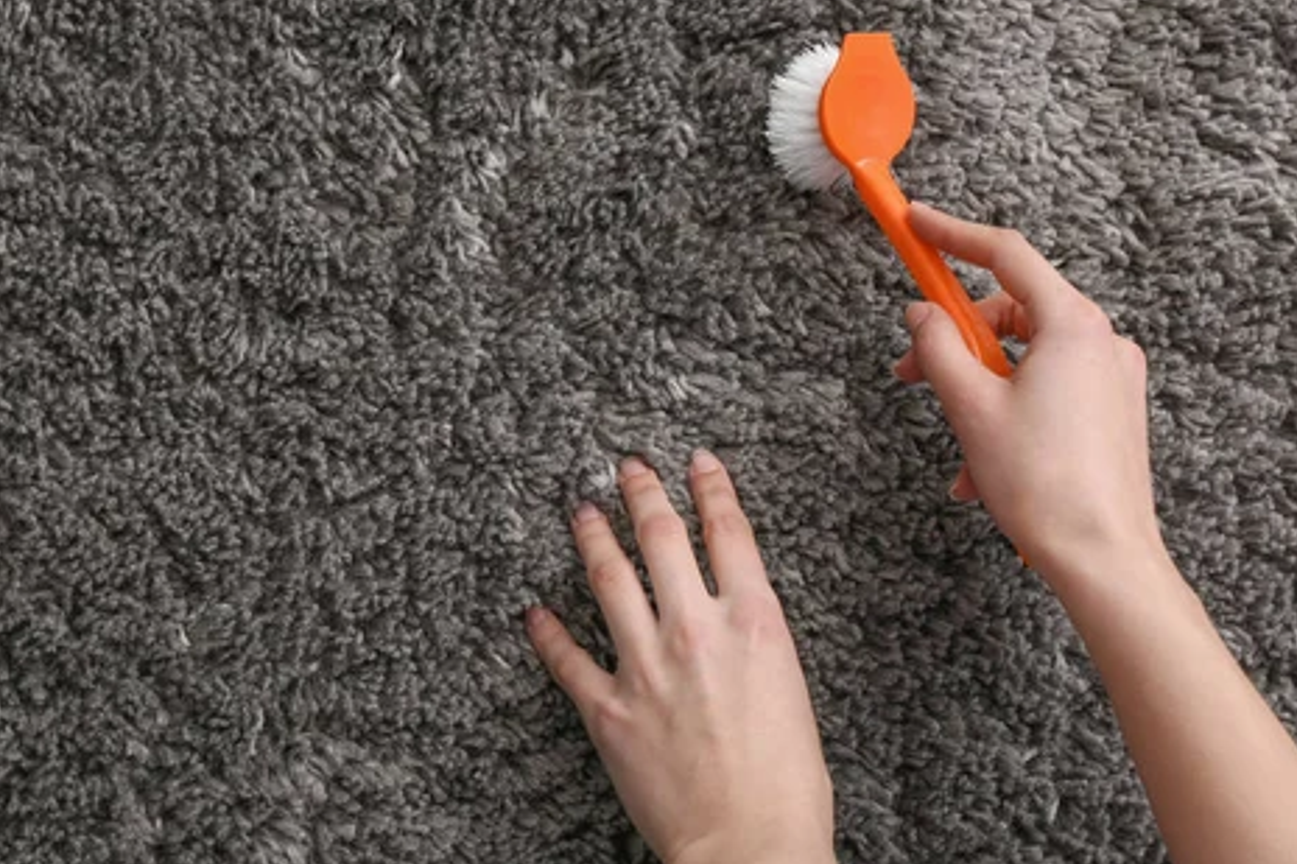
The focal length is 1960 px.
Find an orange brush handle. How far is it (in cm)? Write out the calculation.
Position in the image: (926, 261)
Endpoints: (856, 163), (1004, 373)
Span in the image = √((1004 − 856)² + (373 − 163)²) = 257 px
Actual span ≈ 10.6 cm
Depth = focal length × actual span ÷ span in the image = 1960 × 10.6 ÷ 257 = 80.8 cm
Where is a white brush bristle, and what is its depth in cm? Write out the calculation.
Position in the image: (803, 121)
Endpoints: (803, 51), (803, 188)
Span in the image = 188 − 51 = 137 px
Actual span ≈ 5.8 cm
Depth = focal length × actual span ÷ span in the image = 1960 × 5.8 ÷ 137 = 83.0 cm
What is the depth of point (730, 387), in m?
0.851
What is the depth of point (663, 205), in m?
0.846
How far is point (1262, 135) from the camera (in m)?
0.870
